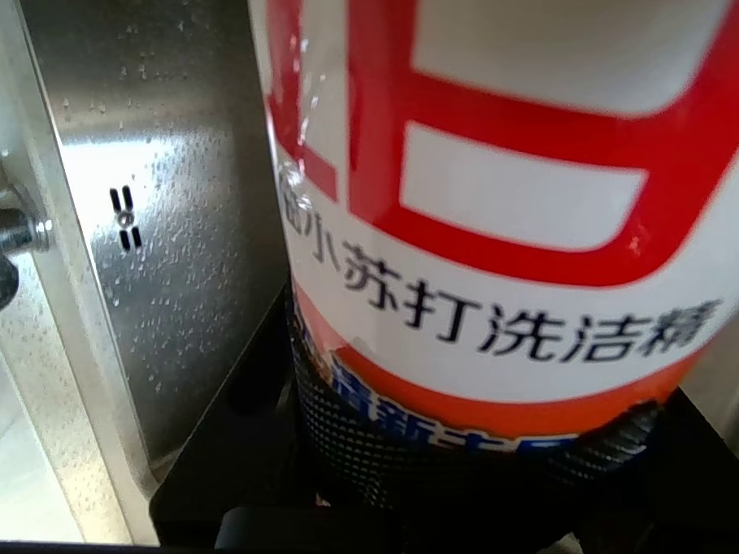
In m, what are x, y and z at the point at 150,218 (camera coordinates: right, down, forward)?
(-0.166, -0.045, 0.410)

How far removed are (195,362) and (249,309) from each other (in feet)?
0.23

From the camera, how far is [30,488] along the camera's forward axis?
0.52 m

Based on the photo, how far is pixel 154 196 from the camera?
406 mm

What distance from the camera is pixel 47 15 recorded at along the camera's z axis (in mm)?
321

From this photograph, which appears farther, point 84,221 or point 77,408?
point 77,408

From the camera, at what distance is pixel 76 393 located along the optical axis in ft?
1.68

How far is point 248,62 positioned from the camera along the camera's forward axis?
422 millimetres

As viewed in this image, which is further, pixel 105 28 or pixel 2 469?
pixel 2 469

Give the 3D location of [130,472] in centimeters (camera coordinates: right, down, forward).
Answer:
(-21.2, 17.4, 47.2)

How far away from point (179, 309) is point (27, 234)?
133mm

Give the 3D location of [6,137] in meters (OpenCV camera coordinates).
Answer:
(-0.244, -0.094, 0.364)

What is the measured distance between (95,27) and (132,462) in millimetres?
351

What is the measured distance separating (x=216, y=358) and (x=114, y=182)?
0.636 ft

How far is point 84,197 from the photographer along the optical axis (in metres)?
0.37

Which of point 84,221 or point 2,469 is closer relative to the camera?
point 84,221

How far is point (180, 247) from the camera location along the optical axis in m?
0.44

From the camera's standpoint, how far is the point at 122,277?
1.347 feet

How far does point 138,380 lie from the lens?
45.2cm

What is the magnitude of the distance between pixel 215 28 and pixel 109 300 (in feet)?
0.72

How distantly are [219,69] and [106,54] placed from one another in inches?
3.24
